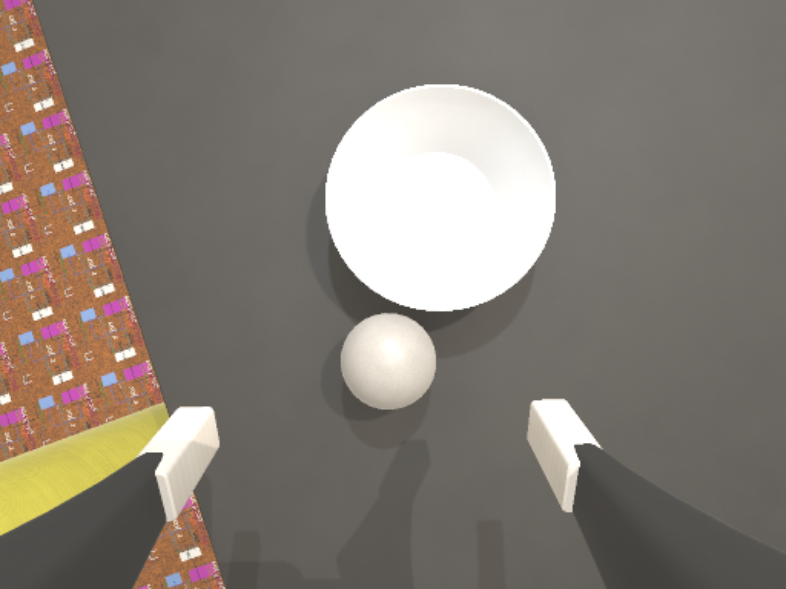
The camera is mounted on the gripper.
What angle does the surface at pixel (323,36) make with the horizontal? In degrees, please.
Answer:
0
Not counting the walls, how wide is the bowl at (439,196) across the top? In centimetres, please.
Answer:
9.9
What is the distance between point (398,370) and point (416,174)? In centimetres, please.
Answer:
10.2
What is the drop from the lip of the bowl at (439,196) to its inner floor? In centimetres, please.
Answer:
2.7
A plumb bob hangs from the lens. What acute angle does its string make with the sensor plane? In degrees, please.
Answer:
86
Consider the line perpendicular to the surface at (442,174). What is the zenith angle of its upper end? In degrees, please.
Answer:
0
